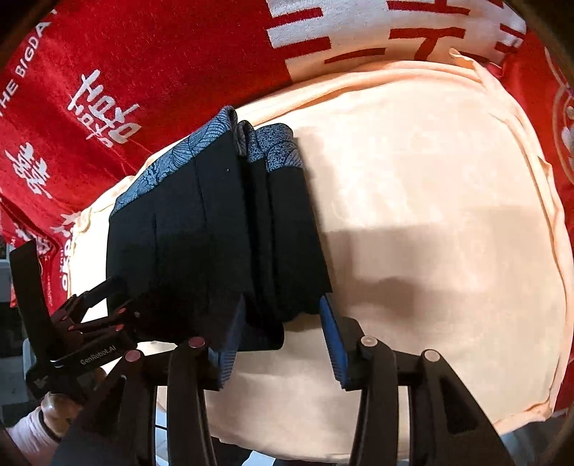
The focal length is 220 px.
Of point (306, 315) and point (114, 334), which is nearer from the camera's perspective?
point (114, 334)

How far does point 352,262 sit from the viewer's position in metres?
0.177

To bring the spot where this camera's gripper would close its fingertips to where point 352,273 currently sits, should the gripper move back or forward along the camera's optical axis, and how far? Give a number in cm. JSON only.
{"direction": "forward", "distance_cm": 4.6}

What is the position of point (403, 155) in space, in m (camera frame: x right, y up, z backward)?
(0.109, 0.081, -0.166)

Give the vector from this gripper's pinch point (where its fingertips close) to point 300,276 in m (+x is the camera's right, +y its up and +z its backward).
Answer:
(0.011, 0.017, -0.011)

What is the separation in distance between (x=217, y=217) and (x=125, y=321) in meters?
0.108

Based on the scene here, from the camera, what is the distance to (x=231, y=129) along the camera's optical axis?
0.480 ft

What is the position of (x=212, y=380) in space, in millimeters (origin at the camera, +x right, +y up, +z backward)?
(-24, -46, -63)

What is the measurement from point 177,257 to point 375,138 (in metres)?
0.205

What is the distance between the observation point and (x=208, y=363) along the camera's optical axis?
68mm

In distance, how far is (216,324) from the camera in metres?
0.089

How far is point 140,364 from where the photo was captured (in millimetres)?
60

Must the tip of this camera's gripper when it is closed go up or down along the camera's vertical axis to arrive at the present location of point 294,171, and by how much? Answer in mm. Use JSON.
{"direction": "up", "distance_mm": 91}

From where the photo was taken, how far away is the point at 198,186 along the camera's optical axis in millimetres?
160

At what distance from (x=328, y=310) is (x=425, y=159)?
162mm

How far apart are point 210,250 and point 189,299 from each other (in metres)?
0.044

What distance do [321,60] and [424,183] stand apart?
161 mm

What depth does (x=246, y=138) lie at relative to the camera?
16.3 cm

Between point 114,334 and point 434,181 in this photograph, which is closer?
point 114,334

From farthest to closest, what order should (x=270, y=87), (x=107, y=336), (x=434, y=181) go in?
(x=270, y=87)
(x=434, y=181)
(x=107, y=336)

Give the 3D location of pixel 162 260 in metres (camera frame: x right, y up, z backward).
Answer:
(-0.104, -0.013, -0.173)

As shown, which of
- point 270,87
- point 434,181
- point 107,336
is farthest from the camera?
point 270,87

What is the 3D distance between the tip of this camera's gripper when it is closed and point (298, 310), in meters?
0.015

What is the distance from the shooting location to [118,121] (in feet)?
0.669

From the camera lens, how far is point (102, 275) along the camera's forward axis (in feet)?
1.158

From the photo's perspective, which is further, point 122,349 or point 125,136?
point 125,136

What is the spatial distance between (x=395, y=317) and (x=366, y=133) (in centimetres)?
16.8
